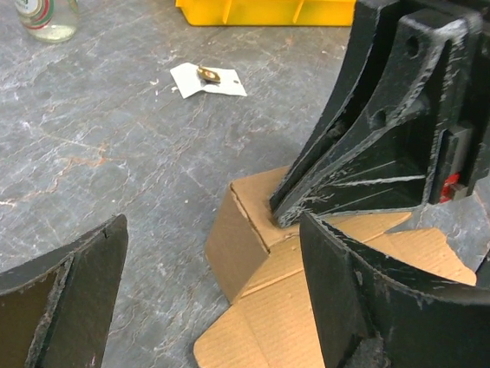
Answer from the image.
[request] Would you say the cardboard near (263,343) or the yellow fruit tray near (207,4) is closer to the gripper's fingertips?
[reply] The cardboard.
[request] in this photo, which way does the small white card near (188,81) have to slide to end up at the cardboard near (263,343): right or left?
[reply] Right.
[request] Suppose the gripper extends 20 cm forward. Do the fingertips end up beyond the point level with the small white card near (188,81)? Return a boolean.
[reply] False
[request] To reach the small white card near (188,81), which vertical direction in the picture must the cardboard near (263,343) travel?
[reply] Up.
